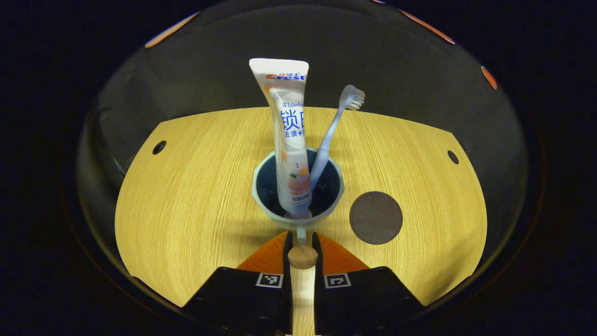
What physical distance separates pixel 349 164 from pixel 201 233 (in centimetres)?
28.1

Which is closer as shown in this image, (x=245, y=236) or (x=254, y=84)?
(x=245, y=236)

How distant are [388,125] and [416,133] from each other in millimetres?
97

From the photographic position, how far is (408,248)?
15.5 cm

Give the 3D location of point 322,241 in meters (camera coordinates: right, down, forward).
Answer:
(0.022, 0.074, 0.124)

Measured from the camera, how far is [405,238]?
166mm

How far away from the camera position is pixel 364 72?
22.3 centimetres

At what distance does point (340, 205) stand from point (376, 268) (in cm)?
14.4

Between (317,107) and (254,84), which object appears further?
(317,107)

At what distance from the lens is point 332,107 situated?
0.34 metres

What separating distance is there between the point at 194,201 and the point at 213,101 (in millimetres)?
306

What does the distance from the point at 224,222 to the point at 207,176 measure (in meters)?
0.10

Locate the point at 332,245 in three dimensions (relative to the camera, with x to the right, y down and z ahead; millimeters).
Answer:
(29, 74, 114)

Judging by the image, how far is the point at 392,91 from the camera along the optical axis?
251 millimetres

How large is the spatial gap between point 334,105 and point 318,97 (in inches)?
1.91

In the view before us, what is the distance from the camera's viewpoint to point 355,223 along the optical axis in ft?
0.62

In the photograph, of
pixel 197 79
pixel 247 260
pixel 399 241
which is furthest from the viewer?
pixel 197 79

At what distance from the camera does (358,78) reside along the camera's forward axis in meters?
0.24

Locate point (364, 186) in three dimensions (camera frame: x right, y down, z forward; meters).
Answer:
(0.104, 0.029, 0.222)

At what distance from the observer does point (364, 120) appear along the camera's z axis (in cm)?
31.9

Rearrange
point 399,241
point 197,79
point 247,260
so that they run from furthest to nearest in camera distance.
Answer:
1. point 197,79
2. point 399,241
3. point 247,260

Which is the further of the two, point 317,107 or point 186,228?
point 317,107

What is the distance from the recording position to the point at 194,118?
13.78 inches
